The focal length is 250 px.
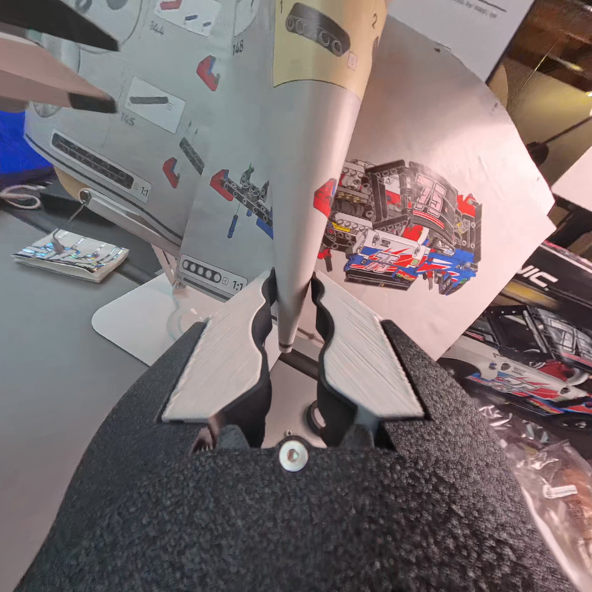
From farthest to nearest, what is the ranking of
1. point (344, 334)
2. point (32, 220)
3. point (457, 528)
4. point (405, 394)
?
point (32, 220), point (344, 334), point (405, 394), point (457, 528)

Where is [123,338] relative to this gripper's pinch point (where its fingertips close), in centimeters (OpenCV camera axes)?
(-21.0, 6.6, 15.0)

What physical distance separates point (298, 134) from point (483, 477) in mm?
128

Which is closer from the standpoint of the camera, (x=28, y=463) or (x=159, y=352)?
(x=28, y=463)

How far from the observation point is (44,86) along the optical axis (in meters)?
0.094

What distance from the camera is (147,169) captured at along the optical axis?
19.5 cm

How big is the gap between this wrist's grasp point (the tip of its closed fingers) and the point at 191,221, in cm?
9.5

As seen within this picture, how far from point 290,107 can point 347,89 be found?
0.081 feet

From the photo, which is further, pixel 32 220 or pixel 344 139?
pixel 32 220

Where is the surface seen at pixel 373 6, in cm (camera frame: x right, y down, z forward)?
(3.1, -11.7, 10.1)

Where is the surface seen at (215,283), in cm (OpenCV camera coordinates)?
(-6.0, -0.9, 18.5)

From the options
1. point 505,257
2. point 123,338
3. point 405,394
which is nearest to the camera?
point 405,394

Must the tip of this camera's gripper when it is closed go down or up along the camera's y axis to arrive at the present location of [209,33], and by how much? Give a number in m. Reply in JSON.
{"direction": "up", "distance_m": 0.167}

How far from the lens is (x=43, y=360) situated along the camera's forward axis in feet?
0.851

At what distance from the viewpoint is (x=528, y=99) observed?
3.004 m

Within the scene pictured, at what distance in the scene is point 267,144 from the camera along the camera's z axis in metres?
0.159

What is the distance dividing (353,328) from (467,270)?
0.154 metres

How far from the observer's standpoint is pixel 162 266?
0.321m

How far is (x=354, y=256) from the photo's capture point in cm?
18.4

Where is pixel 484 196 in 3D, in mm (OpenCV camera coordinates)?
(135, -71, 178)

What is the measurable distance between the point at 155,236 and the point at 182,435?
0.187 metres

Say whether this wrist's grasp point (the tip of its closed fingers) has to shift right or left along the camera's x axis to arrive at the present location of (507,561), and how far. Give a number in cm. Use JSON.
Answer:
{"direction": "right", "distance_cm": 3.3}

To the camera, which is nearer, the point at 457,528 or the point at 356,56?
the point at 457,528

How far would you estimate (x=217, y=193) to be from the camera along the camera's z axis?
0.585 feet

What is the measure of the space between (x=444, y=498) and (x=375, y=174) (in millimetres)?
176

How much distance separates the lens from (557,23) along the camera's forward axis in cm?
260.0

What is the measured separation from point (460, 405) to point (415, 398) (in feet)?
0.037
